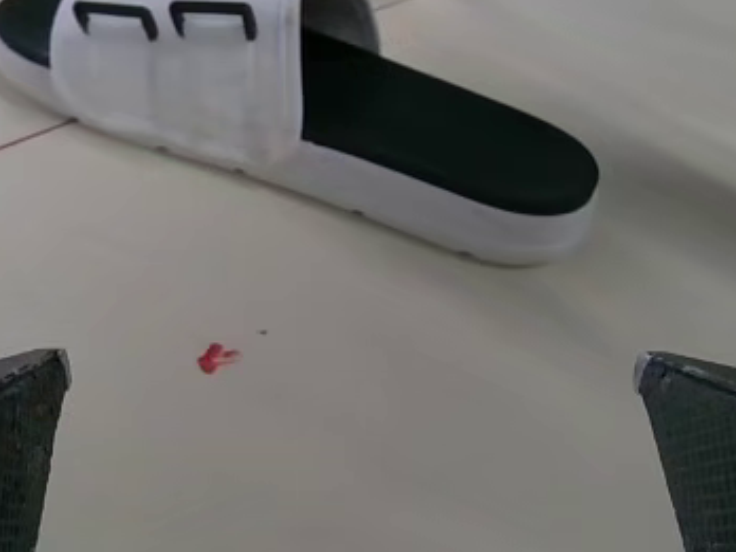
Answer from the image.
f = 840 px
In terms of distance from the camera, by what margin does the spot at (665, 140) exceed the spot at (166, 136)? No need to be exact. Reply in plain English. How much farther the spot at (665, 140) is than the spot at (166, 136) from the camera: 11 cm.
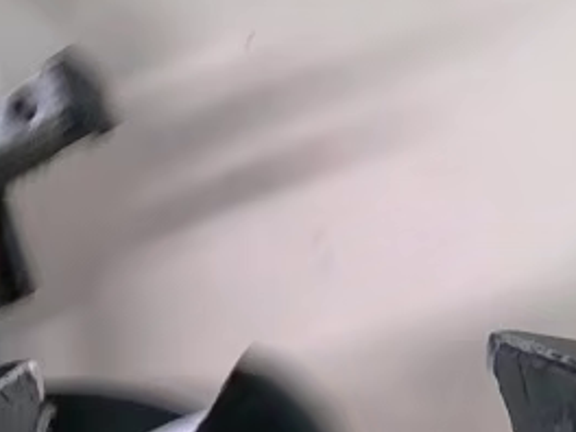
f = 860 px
In terms of distance from the camera, by what margin does the spot at (256, 193) exceed the spot at (559, 420)? No need to be exact. Reply in plain English. How much farther the spot at (256, 193) is than the spot at (559, 420) from the camera: 13 cm.
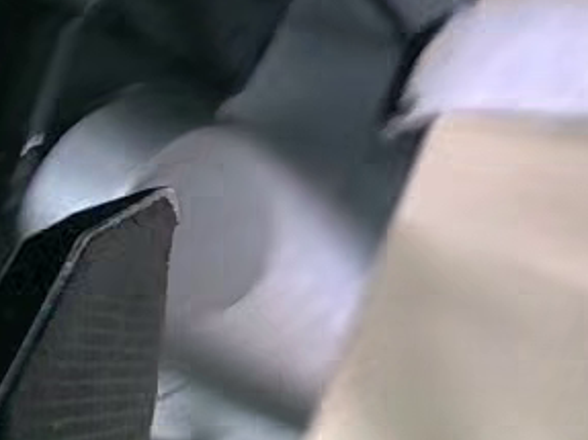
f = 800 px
In terms of distance from the camera, by what margin does the spot at (250, 13) exceed the spot at (474, 269)? No need to be exact. Reply in plain English. How much farther the spot at (250, 13) is than the spot at (474, 269) from the camera: 16 cm.
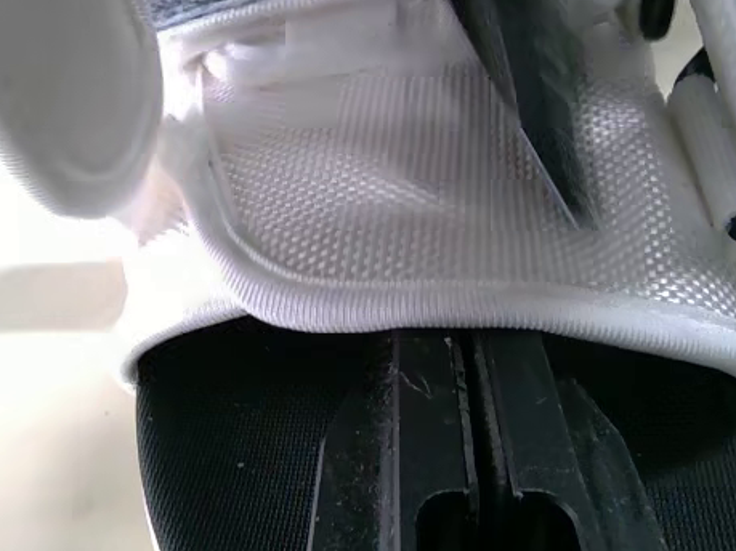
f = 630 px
In terms of distance from the camera, by what margin does the spot at (68, 546) exceed the spot at (228, 284)? No need to be exact. Reply in plain English. How much farther the spot at (68, 546) is than the spot at (228, 284) from the camera: 4 cm.
